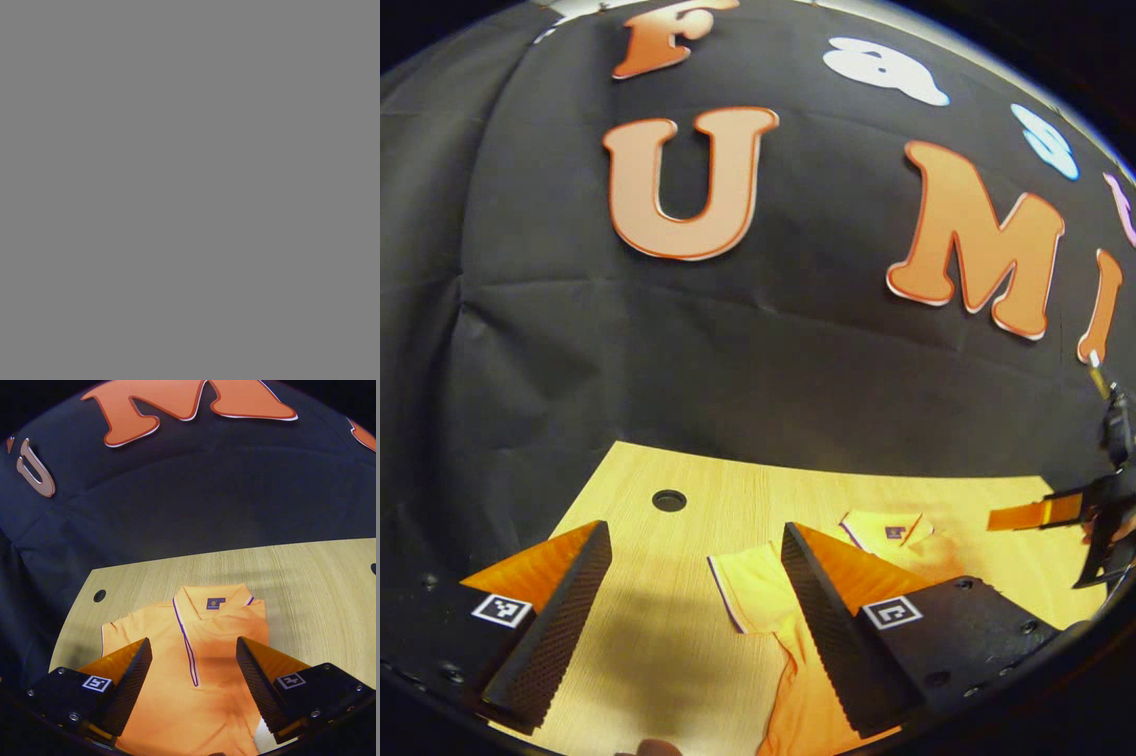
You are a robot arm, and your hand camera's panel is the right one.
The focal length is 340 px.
what depth is point x=649, y=249 at
48.2 centimetres, roughly.
Compute the depth of point x=416, y=416 in camera coordinates.
I'd say 34.5 centimetres.
What's the range from the camera to the creased black cloth wall at x=467, y=347?
That's 44.2 centimetres.
Estimate, in the real 3D scene, the distance from point x=817, y=385 to the creased black cloth wall at x=467, y=347.
About 63.9 centimetres, straight-line.
Kindly provide the distance between point x=511, y=380 and point x=931, y=344.
Around 73.6 centimetres.
Estimate, in the real 3D scene, the distance from point x=416, y=416 to point x=847, y=536.
It comes to 74.7 centimetres.
What distance is there between point x=749, y=486 and point x=649, y=249?
It comes to 46.7 centimetres.
